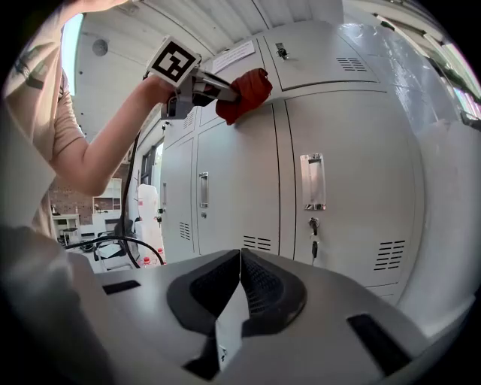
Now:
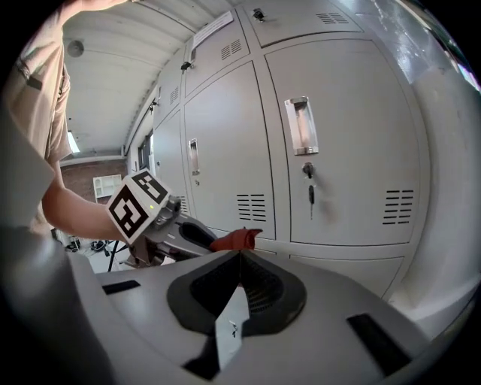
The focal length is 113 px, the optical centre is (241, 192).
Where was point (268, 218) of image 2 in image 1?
hidden
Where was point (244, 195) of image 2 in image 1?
[251, 237]
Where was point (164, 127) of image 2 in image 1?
[175, 150]
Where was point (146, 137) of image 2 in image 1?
[152, 147]
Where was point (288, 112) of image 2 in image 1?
[302, 167]
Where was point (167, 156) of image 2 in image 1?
[175, 180]
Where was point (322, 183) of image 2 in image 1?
[325, 236]
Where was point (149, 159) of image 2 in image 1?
[152, 169]
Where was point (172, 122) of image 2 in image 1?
[184, 147]
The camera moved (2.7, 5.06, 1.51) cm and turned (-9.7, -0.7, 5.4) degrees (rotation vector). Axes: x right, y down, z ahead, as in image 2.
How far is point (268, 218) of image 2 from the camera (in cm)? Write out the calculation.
In image 1: hidden, so can't triangulate
Depth ≈ 22.7 cm
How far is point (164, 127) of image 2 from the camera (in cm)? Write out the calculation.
In image 1: (175, 150)
Lens distortion: too large to triangulate
Depth ≈ 39.4 cm
